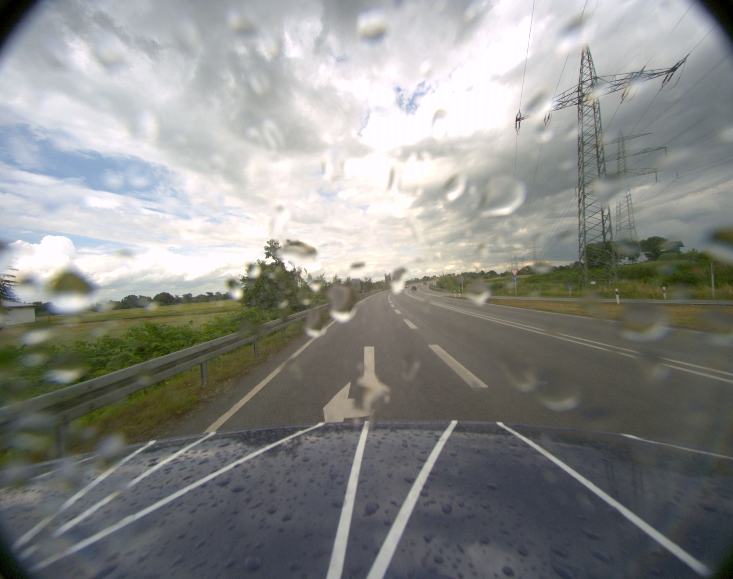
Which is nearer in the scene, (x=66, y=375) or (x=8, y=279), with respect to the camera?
(x=66, y=375)

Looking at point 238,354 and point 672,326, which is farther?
point 672,326

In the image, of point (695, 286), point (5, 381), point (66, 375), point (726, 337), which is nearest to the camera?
point (5, 381)

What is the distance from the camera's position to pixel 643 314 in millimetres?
13212

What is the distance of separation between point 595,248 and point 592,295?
7.35m

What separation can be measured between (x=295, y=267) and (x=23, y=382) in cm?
6445

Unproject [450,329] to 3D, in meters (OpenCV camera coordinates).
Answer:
(3.26, 1.46, 10.14)

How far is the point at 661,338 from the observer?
298 inches

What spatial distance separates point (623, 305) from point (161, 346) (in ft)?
86.4

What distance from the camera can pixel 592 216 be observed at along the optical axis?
33778mm

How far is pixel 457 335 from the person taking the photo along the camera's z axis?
29.3 ft

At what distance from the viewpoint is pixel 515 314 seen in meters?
14.2

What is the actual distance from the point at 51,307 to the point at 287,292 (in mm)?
53739

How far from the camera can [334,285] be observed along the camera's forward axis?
41.3 metres

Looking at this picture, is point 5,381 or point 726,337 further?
point 726,337

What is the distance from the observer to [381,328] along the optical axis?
10.9m

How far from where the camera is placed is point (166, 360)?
757 cm

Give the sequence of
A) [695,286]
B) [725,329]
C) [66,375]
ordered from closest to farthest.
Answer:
[66,375]
[725,329]
[695,286]

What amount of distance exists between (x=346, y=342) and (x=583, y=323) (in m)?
9.81

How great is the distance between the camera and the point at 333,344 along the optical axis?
787cm

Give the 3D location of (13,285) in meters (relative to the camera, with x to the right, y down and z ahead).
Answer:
(-66.94, -1.38, 48.63)

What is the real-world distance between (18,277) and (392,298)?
238 feet

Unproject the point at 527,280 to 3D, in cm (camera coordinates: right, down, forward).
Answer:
(4489, -348, 7239)
